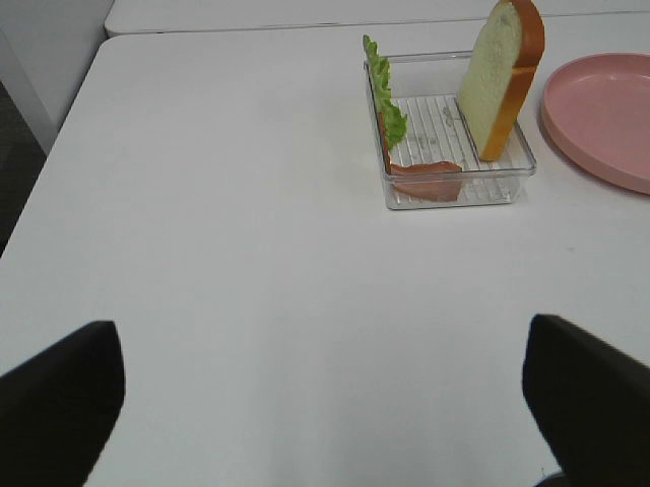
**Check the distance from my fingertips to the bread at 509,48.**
40.9 cm

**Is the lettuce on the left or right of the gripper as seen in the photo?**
Right

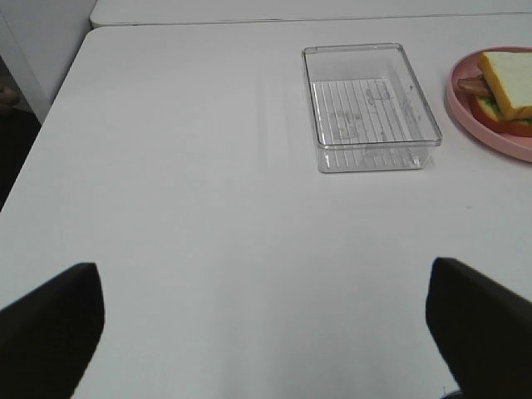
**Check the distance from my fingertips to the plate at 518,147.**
44.3 cm

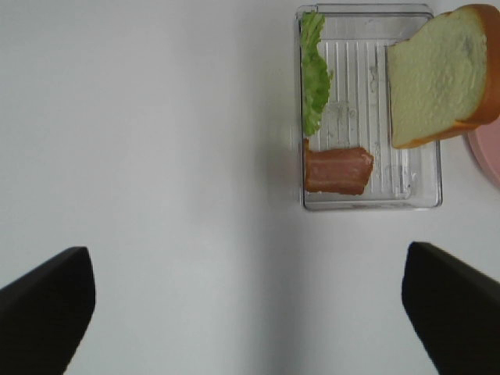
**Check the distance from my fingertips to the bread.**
28.8 cm

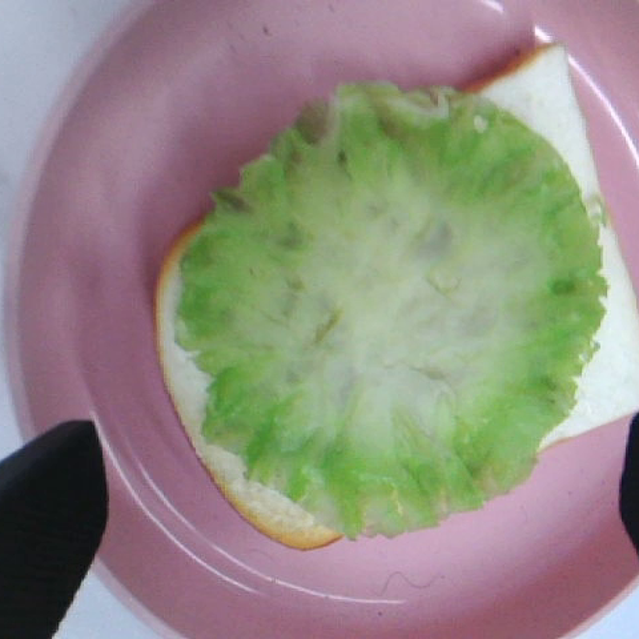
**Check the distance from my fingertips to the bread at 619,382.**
10.7 cm

